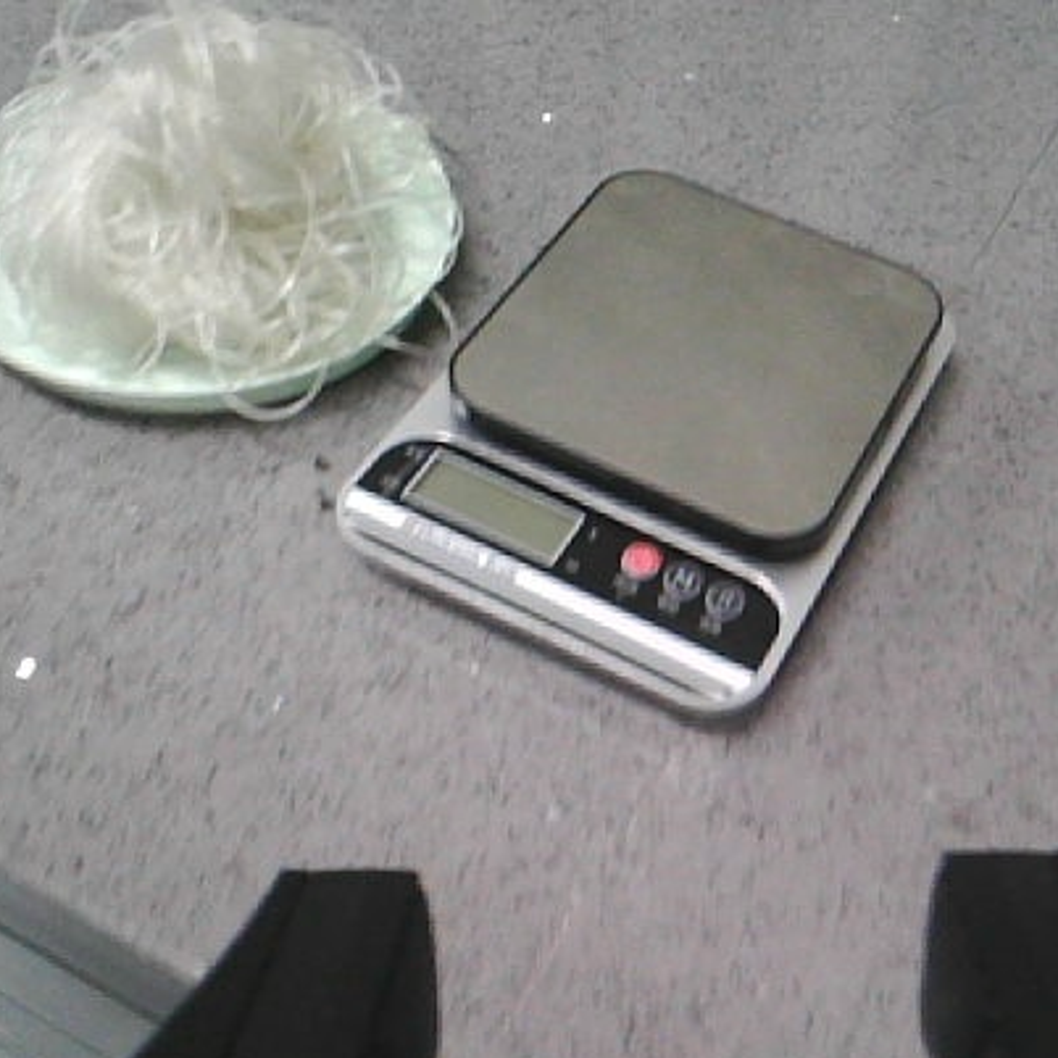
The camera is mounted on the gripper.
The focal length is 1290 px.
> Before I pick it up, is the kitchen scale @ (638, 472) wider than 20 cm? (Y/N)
N
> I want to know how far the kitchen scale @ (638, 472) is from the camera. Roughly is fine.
41 cm
